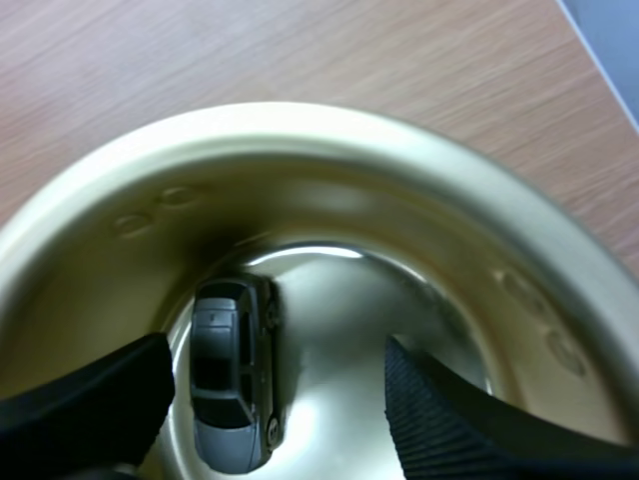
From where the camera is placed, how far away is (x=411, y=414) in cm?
9.0

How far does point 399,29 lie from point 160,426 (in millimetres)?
144

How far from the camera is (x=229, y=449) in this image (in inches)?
4.90

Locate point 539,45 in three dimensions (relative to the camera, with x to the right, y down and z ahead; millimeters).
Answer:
(70, -63, 122)

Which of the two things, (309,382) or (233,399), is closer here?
(233,399)

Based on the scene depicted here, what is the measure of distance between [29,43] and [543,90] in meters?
0.203

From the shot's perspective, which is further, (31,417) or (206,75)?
(206,75)

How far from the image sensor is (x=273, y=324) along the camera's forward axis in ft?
0.458

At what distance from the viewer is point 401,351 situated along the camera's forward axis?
0.099 metres

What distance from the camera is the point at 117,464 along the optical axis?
8.4 centimetres

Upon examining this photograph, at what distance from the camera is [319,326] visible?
139 mm

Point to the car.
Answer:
(233, 391)

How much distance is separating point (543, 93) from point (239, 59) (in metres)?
0.105

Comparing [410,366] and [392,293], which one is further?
[392,293]

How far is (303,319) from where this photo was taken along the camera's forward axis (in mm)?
140

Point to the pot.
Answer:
(300,130)

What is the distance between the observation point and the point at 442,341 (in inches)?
5.09

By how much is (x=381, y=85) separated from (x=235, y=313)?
3.55 inches

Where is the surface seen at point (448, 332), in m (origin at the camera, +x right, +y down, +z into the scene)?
(0.042, 0.029, 0.128)
